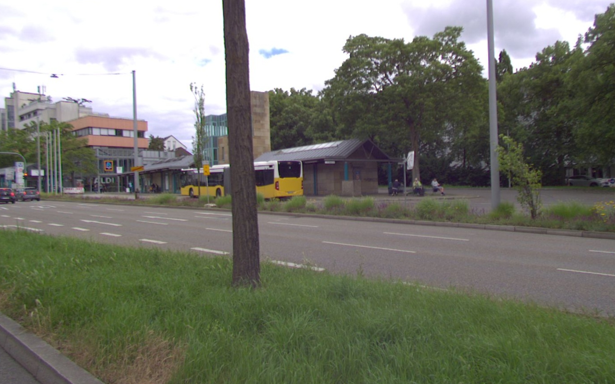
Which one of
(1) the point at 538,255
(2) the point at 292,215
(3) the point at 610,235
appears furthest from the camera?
(2) the point at 292,215

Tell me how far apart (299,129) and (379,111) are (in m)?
32.4

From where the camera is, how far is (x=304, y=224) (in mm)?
17808

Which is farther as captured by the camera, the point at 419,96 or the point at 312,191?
the point at 312,191

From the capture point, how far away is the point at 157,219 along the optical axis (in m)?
22.3

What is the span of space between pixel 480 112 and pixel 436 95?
6.16m

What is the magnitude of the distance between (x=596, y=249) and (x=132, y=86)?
36844 millimetres

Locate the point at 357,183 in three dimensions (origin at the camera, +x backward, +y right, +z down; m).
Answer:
(-34.77, 4.00, -0.67)

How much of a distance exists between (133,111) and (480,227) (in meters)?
32.2

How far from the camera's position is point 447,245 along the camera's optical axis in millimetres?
11054

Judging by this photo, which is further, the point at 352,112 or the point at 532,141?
the point at 532,141

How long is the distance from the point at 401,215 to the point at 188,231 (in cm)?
830

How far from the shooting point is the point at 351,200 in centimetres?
2032

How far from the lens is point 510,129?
45.7 metres

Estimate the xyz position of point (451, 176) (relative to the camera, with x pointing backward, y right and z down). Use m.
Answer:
(-52.90, 17.48, -1.83)

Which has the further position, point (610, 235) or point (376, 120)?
point (376, 120)

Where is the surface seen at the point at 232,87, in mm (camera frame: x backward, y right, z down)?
(-5207, -871, -1179)

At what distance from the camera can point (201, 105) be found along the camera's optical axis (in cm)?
3154

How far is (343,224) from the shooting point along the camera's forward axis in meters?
17.5

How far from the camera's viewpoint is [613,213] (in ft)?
42.3

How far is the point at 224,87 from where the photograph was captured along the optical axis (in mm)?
5281

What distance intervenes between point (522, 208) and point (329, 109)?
2130 inches

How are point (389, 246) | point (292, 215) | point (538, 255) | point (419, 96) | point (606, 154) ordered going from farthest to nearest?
1. point (606, 154)
2. point (419, 96)
3. point (292, 215)
4. point (389, 246)
5. point (538, 255)
